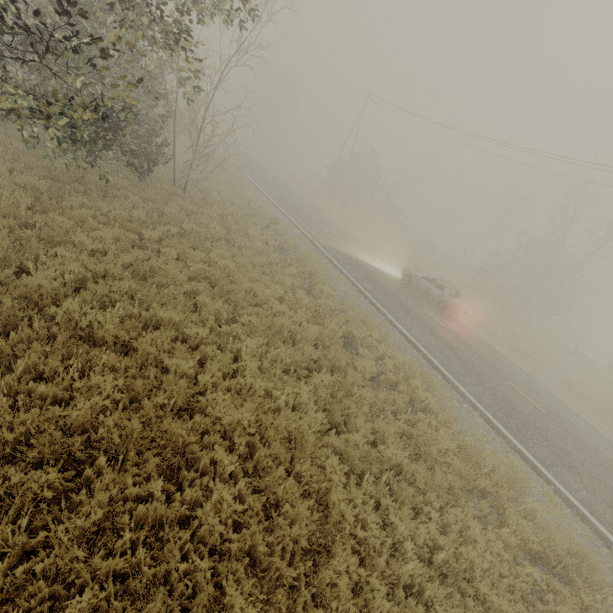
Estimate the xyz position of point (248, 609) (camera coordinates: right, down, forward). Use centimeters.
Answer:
(-62, 324, 327)

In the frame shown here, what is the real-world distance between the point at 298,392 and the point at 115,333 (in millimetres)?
3613

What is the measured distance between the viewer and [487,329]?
1872 centimetres

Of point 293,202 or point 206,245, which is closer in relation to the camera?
point 206,245

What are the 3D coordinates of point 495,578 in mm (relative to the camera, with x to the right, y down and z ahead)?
(3033, 4369, 4914)

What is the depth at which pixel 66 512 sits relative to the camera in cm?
334

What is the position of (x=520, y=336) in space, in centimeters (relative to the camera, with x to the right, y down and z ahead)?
(1415, 199, 2027)

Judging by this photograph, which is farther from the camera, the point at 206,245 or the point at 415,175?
the point at 415,175

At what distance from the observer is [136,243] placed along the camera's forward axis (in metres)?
9.24

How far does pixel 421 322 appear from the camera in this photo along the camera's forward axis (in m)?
13.9

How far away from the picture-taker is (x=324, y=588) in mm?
3904

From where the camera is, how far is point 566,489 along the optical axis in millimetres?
7898

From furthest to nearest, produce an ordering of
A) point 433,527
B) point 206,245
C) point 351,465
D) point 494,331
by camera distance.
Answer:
point 494,331
point 206,245
point 351,465
point 433,527

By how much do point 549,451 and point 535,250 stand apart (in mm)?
20818

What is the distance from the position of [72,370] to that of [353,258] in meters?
15.6

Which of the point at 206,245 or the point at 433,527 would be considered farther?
the point at 206,245

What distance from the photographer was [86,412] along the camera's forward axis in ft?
14.1

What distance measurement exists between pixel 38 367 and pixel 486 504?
343 inches

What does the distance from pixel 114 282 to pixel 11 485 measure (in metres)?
4.66

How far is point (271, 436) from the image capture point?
211 inches

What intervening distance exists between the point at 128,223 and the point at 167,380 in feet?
21.2

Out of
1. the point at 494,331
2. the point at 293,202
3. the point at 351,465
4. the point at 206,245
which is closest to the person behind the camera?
the point at 351,465
